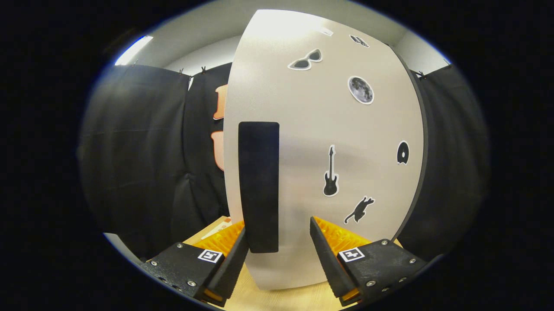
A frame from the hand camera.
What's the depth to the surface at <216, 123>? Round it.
The camera sees the surface at <216, 123> at a depth of 81 centimetres.
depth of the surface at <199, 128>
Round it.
The surface at <199, 128> lies at roughly 83 centimetres from the camera.
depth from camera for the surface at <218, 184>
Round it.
From the viewpoint of this photo, the surface at <218, 184> is 86 centimetres away.
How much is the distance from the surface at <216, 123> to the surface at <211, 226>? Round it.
The estimated distance from the surface at <211, 226> to the surface at <216, 123> is 73 centimetres.
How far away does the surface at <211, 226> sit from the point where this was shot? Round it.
The surface at <211, 226> is at a depth of 68 centimetres.
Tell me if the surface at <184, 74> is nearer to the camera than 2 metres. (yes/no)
yes
